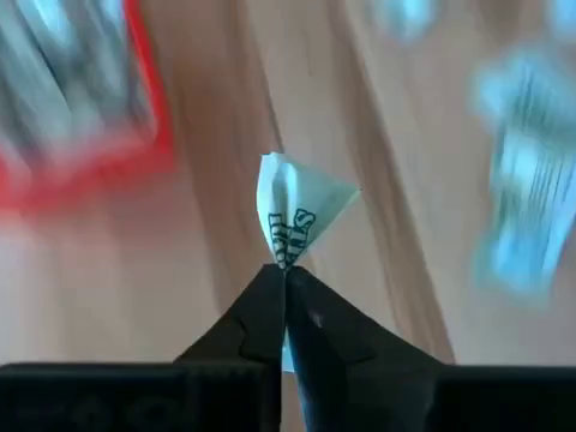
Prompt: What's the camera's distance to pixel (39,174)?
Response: 15.6 centimetres

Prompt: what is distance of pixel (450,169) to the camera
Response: 16.4 centimetres

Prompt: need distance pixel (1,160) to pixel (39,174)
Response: 2.0 centimetres

